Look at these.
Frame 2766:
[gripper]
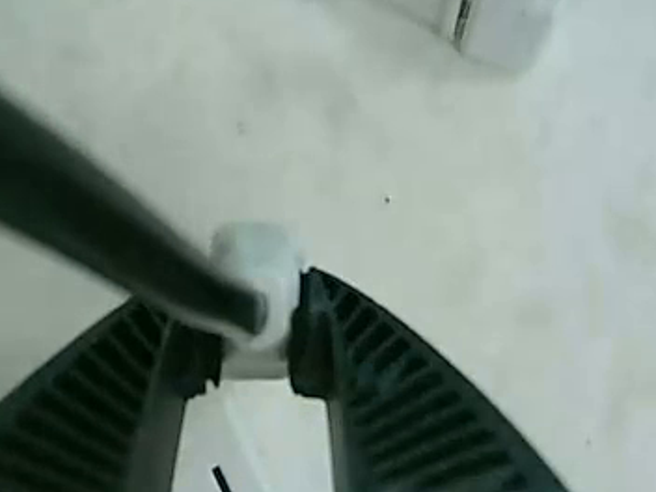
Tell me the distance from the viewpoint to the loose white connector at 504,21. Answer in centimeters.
21.5
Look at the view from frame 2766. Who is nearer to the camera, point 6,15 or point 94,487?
point 94,487
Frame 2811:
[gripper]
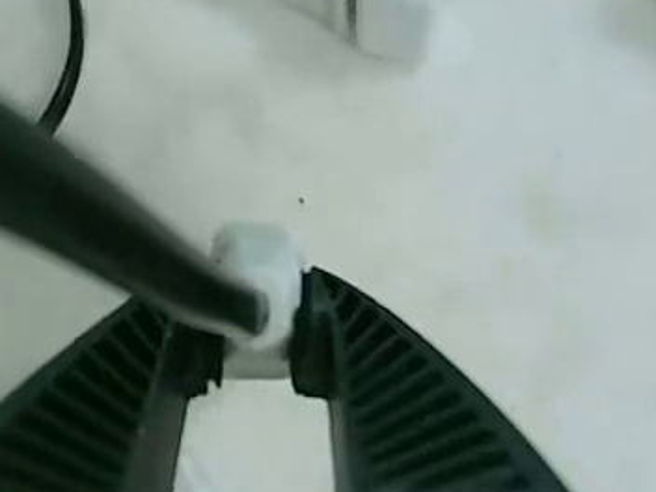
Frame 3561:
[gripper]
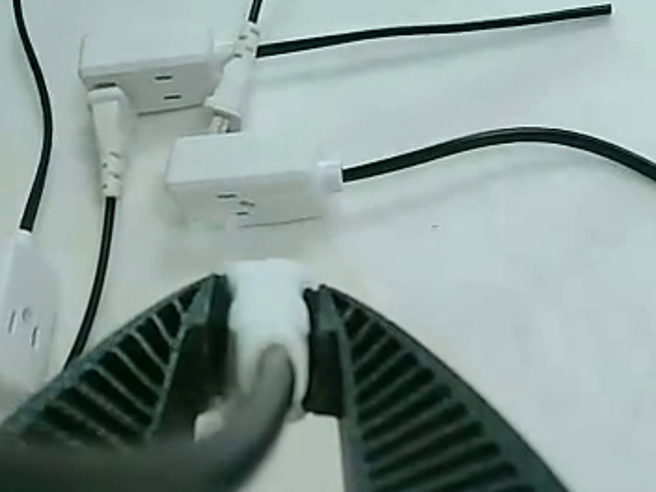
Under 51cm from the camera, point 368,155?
yes
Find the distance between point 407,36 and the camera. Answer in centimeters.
30.4
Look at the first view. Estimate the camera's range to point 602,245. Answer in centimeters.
21.3
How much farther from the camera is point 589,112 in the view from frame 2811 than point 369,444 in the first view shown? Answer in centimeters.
12.9
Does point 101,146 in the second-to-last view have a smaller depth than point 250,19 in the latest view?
yes
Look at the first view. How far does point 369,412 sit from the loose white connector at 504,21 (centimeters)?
14.3
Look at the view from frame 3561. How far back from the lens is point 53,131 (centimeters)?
32.5
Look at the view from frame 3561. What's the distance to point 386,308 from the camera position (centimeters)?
25.8
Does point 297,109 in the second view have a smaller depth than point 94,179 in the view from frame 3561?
yes
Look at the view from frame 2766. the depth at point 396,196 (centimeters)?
21.3
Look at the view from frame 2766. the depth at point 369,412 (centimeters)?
10.2
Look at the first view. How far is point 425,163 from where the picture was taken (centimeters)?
21.6
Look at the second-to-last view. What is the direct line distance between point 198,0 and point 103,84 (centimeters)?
3.6
